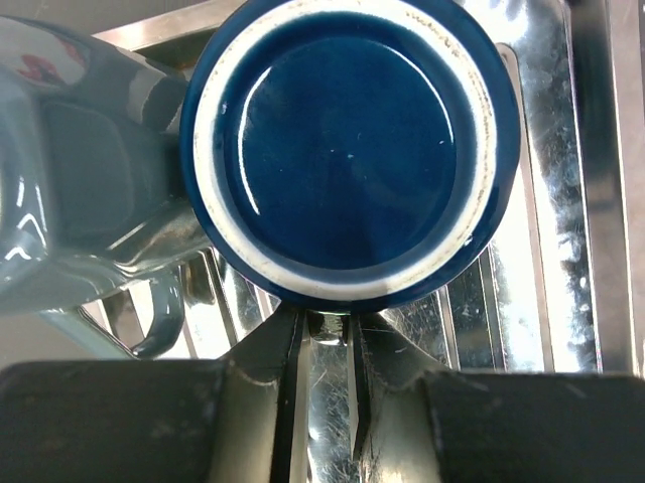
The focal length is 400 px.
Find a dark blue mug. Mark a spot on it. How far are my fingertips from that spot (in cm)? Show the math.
Where the fingertips would meet: pixel (330, 292), depth ≈ 14.9 cm
Dark blue mug: pixel (350, 126), depth ≈ 9.3 cm
Ahead = object depth - fingertip depth = 9.3 - 14.9 = -5.6 cm
Right of the fingertips ≈ 0.4 cm
Down from the fingertips ≈ -4.7 cm
Distance = sqrt(ahead^2 + right^2 + down^2) = sqrt((-5.6)^2 + 0.4^2 + (-4.7)^2) = 7.3 cm
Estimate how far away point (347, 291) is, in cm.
9.7
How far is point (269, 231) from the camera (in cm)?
9.9
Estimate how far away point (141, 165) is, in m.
0.10
